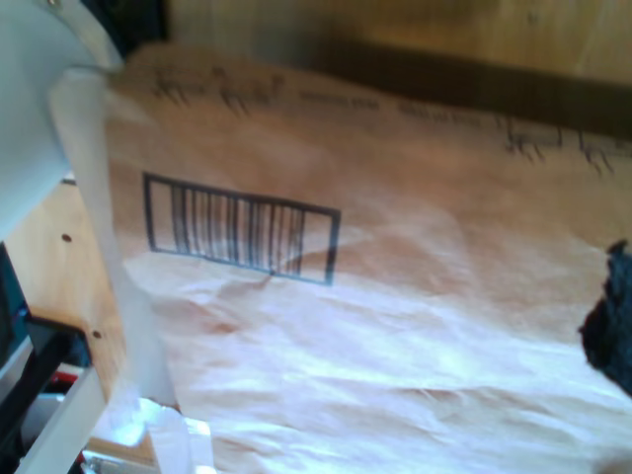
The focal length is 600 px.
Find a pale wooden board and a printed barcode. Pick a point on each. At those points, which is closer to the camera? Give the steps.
Pale wooden board: at (62, 276), depth ≈ 45.3 cm
Printed barcode: at (275, 236), depth ≈ 22.8 cm
Comparison: 22.8 < 45.3
Closer: printed barcode
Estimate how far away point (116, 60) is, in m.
0.297
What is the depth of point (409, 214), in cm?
21.1
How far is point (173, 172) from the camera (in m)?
0.222
